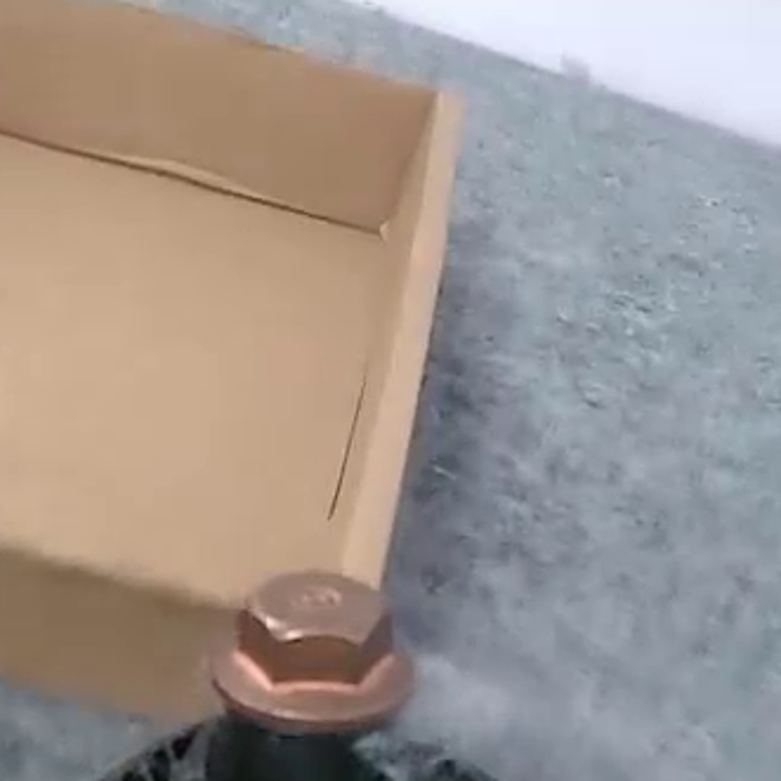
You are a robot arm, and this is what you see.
From the copper bolt at 312,664, how far is the cardboard box at 15,296 in m? No need to be exact. Answer: approx. 0.15 m
the copper bolt at 312,664 how wide
(Unit: m) No need to be exact. Answer: approx. 0.02 m
Between the cardboard box and the copper bolt at 312,664, which is further from where the shot was taken? Answer: the cardboard box
